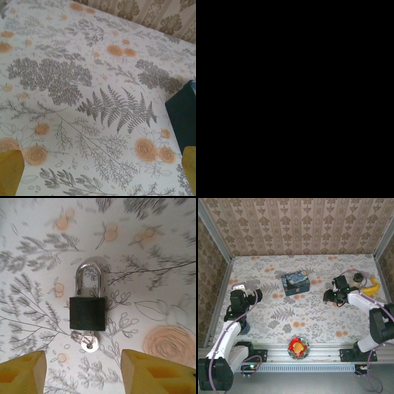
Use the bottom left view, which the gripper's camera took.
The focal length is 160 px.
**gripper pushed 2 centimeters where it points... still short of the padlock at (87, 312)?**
yep

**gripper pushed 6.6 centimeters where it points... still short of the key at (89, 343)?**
nope

